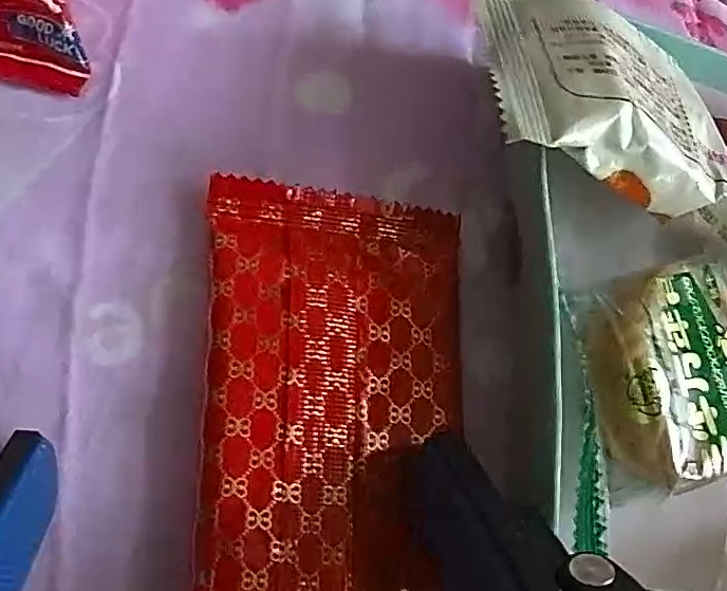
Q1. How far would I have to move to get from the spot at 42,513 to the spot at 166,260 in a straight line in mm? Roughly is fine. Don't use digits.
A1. Sixty millimetres

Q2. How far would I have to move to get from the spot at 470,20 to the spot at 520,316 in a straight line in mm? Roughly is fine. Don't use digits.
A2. Ninety-seven millimetres

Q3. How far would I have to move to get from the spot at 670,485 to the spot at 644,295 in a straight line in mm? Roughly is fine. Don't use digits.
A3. Forty millimetres

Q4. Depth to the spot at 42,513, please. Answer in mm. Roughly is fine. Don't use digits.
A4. Ninety-nine millimetres

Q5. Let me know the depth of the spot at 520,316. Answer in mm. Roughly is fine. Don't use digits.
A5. One hundred forty-one millimetres

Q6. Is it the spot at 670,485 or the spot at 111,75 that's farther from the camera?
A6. The spot at 111,75

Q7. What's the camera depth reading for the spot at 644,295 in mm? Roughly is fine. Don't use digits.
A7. One hundred thirty millimetres

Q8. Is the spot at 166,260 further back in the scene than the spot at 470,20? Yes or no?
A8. No

